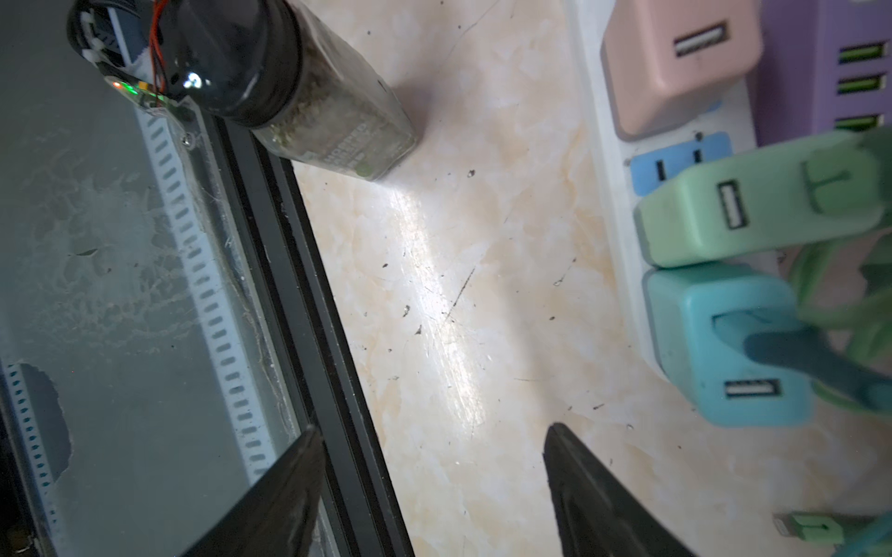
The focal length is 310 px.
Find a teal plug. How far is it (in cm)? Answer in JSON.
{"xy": [741, 393], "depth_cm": 8.7}
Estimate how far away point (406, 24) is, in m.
0.186
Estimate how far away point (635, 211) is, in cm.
12.3
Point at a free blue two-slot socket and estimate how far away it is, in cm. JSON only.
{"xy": [655, 167], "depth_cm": 12.5}
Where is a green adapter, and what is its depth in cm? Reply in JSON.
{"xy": [794, 192], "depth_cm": 8.0}
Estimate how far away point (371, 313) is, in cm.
21.1
